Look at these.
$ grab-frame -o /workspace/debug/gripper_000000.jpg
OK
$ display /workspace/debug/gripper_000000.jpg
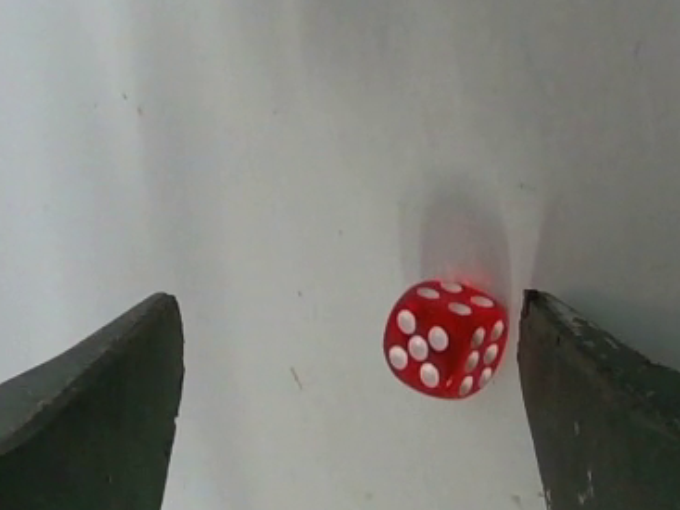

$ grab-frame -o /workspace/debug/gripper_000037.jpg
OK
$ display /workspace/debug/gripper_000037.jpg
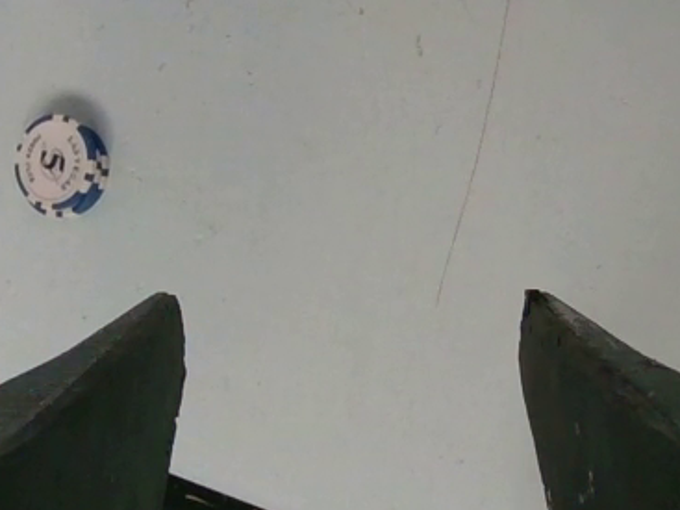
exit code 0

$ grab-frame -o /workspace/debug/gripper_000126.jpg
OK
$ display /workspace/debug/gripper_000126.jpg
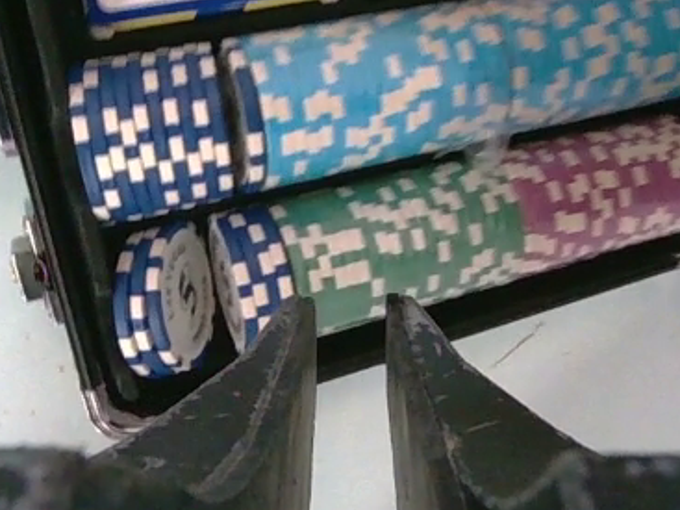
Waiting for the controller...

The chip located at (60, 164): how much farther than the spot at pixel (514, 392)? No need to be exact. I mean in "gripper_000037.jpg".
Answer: 5 cm.
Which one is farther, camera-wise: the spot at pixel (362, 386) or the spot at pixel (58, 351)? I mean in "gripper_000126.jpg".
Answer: The spot at pixel (362, 386).
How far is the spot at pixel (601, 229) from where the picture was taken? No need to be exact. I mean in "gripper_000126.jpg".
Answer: 23 cm.
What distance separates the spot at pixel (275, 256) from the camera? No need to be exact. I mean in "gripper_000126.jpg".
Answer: 20 cm.
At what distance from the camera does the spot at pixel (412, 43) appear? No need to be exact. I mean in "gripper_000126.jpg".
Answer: 20 cm.
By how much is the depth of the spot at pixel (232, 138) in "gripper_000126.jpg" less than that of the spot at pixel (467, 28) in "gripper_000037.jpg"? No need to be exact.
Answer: 8 cm.
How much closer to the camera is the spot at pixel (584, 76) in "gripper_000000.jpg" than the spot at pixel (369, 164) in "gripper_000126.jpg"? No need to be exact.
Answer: 8 cm.
